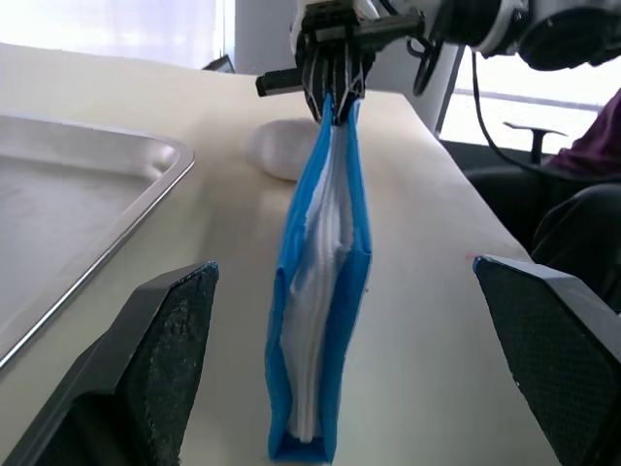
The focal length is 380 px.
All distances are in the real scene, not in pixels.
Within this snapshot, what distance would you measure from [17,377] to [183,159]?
0.18m

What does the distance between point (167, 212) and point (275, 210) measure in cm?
7.2

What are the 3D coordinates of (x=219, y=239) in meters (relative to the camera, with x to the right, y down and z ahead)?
(-0.055, 0.004, 0.231)

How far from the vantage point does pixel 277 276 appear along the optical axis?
11.6 cm

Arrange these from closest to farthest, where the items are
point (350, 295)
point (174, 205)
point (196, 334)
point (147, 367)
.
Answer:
point (147, 367)
point (196, 334)
point (350, 295)
point (174, 205)

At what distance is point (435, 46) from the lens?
0.939 ft

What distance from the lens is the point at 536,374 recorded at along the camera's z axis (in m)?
0.08

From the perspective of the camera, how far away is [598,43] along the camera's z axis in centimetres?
28.7

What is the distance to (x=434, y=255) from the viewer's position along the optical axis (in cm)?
24.4

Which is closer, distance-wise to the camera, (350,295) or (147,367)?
(147,367)

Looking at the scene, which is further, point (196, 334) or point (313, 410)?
point (313, 410)

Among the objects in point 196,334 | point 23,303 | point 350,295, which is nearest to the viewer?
point 196,334

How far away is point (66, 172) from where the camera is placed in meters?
0.29

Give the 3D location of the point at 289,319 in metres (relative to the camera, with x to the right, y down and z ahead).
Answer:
(-0.006, 0.027, 0.117)

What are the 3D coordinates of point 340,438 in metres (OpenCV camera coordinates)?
(0.010, 0.072, 0.134)

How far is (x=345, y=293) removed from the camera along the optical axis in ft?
0.38

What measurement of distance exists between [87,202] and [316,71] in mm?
176

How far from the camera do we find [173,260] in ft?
0.70

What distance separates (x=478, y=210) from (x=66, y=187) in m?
0.31

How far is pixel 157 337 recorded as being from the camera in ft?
0.21

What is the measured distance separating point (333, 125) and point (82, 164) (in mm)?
219

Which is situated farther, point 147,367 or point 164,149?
point 164,149

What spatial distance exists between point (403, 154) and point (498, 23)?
0.465 ft
